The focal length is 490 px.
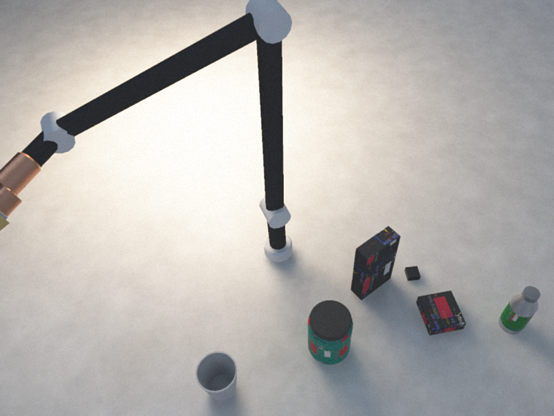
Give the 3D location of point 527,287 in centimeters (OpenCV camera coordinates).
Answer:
(48.8, 15.5, 96.2)

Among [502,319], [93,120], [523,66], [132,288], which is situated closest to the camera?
[93,120]

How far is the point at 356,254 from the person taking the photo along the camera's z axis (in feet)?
3.31

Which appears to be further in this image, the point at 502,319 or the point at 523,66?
the point at 523,66

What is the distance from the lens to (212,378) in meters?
1.00

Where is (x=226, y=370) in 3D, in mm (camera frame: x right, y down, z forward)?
(-102, 330, 1001)

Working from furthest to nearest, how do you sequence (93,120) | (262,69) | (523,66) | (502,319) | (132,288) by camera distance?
(523,66) → (132,288) → (502,319) → (93,120) → (262,69)

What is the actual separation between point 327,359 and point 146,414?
374mm

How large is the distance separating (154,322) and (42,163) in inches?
16.95

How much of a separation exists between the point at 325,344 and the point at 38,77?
1406 millimetres

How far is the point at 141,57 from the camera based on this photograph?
1.77 metres

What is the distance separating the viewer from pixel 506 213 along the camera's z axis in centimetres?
124.3

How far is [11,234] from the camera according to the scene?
1284mm

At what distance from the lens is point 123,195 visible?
1.35 m

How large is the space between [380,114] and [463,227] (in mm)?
458

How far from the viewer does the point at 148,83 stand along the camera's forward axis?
80.0cm

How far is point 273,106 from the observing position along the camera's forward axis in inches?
33.14

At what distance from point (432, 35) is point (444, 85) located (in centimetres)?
29.1

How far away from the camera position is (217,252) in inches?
47.74

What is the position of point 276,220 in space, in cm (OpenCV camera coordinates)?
(-0.1, 2.8, 106.5)

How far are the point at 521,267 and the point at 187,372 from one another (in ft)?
2.59

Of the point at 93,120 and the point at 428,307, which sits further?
the point at 428,307

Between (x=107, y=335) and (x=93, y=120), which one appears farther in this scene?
(x=107, y=335)
